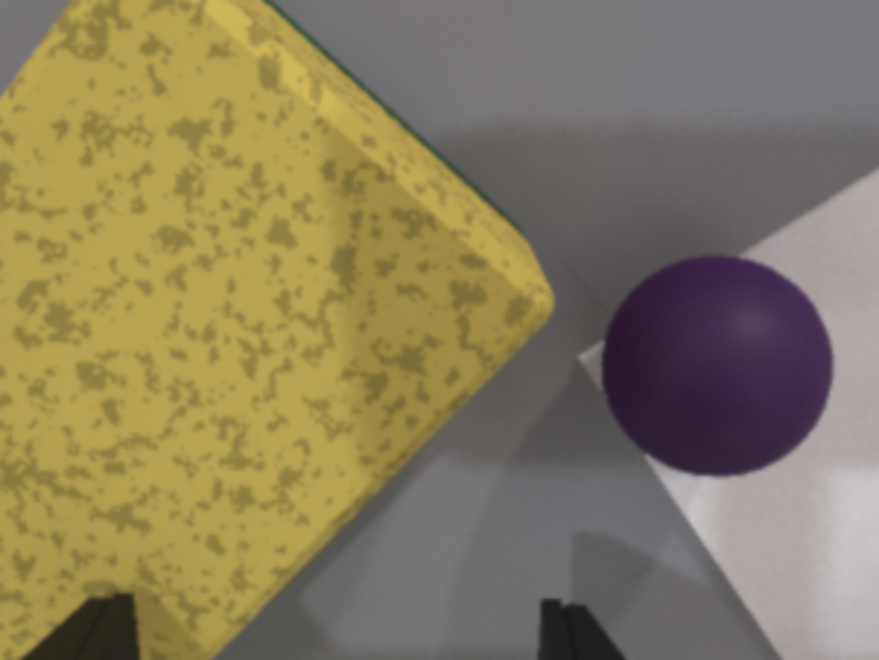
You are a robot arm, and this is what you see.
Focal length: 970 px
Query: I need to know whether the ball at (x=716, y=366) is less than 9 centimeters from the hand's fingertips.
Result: Yes.
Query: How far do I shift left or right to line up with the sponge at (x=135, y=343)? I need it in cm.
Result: From here, 2.1 centimeters to the left.
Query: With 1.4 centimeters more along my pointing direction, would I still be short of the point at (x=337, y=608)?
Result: Yes.
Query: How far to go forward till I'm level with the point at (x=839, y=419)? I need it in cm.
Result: About 3.5 centimeters along the axis.
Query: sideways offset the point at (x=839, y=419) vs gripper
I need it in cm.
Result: Best guess: 6.9 centimeters to the right.
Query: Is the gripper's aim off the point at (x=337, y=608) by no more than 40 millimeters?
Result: Yes.
